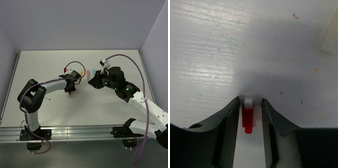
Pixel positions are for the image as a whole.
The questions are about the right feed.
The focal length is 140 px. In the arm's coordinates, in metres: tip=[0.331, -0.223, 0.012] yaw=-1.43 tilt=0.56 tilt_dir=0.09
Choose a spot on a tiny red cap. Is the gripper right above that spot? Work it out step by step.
Tiny red cap: pixel (247, 117)
Where the gripper would land: (250, 101)
Gap right in the image ≈ -0.003 m
Gap up in the image ≈ -0.016 m
Image right, in the arm's axes = (cos(yaw), sin(yaw)) = (cos(-1.43), sin(-1.43)) = (0.140, -0.990)
Image up, in the arm's axes = (-sin(yaw), cos(yaw)) = (0.990, 0.140)
Move = gap right * image right + gap up * image up = -0.003 * (0.140, -0.990) + (-0.016) * (0.990, 0.140) = (-0.016, 0.001) m
Goal = tip + move = (0.331, -0.223) + (-0.016, 0.001) = (0.315, -0.222) m
Length of the move = sqrt((-0.016)^2 + 0.001^2) = 0.016 m
Lined up (within 0.02 m)? 0.016 < 0.02, so yes
